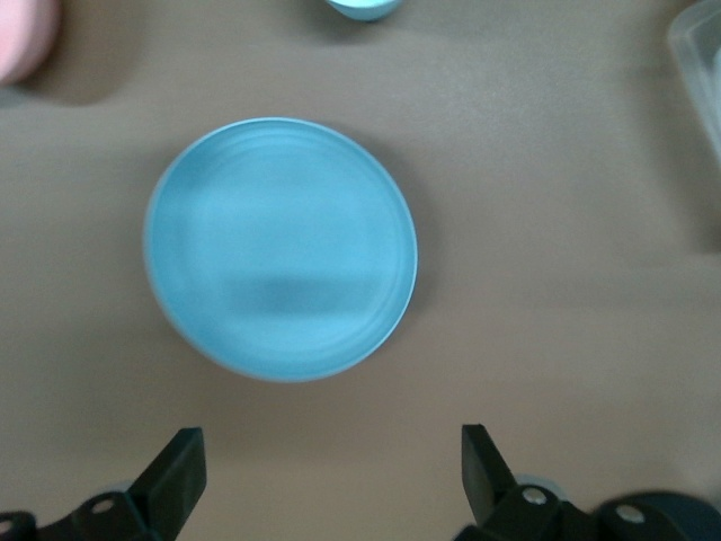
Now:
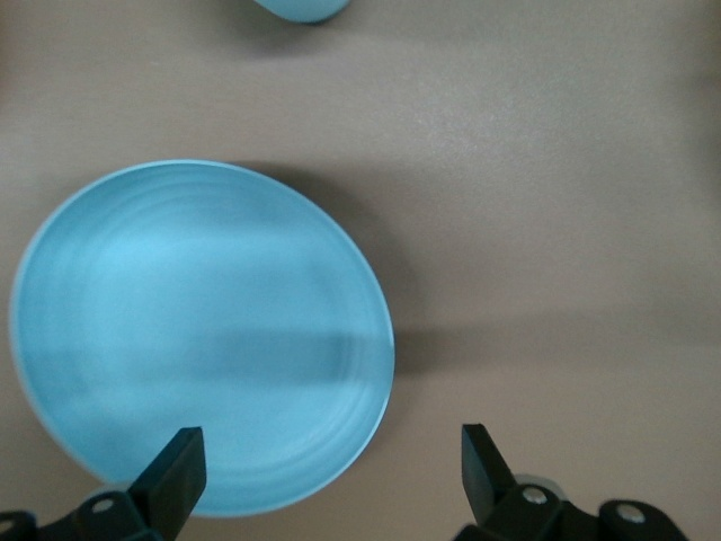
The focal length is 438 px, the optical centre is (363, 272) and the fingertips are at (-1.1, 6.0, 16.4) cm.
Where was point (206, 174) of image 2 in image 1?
[292, 128]
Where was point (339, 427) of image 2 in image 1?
[361, 332]
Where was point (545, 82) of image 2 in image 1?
[533, 69]
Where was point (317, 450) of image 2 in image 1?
[350, 342]
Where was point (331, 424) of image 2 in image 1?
[357, 329]
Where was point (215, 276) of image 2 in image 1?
[292, 210]
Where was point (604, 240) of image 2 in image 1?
[571, 188]
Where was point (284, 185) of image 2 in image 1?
[348, 138]
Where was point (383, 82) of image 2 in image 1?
[417, 66]
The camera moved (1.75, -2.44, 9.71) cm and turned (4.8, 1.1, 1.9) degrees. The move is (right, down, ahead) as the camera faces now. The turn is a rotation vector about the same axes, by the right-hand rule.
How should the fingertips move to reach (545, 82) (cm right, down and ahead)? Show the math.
Match in image 1: (533, 69)
Lens distortion: small
With the camera's turn undone = (533, 69) rotated by (-4.8, -1.1, -1.9) degrees = (512, 108)
Disparity in x = 512 - 545 = -33 px
Pixels from centre = 512 - 363 = 149 px
Depth = (focal length · move right - pixels from centre · move ahead) / disparity = (438 · 1.75 - 149 · 9.71) / (-33) = (766.5 - 1446.79) / (-33) = -680.29 / (-33) = 20.6 cm
Right of the camera ≈ 8.7 cm
Down from the camera ≈ -9.1 cm
From the fingertips = (right, down, depth) - fingertips = (8.7, -9.1, 20.6) - (-1.1, 6.0, 16.4) = (9.8, -15.1, 4.2) cm
Between the fingers? no
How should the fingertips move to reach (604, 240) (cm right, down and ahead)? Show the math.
Match in image 1: (571, 188)
Lens distortion: small
With the camera's turn undone = (571, 188) rotated by (-4.8, -1.1, -1.9) degrees = (556, 220)
Disparity in x = 556 - 604 = -48 px
Pixels from centre = 556 - 363 = 193 px
Depth = (focal length · move right - pixels from centre · move ahead) / disparity = (438 · 1.75 - 193 · 9.71) / (-48) = (766.5 - 1874.03) / (-48) = -1107.53 / (-48) = 23.1 cm
Right of the camera = (x - centre x) · depth / focal length = (604 - 363) · 23.1 / 438 = 12.7 cm
Down from the camera = (y - centre y) · depth / focal length = (240 - 272) · 23.1 / 438 = -1.7 cm
From the fingertips = (right, down, depth) - fingertips = (12.7, -1.7, 23.1) - (-1.1, 6.0, 16.4) = (13.8, -7.7, 6.7) cm
Between the fingers? no
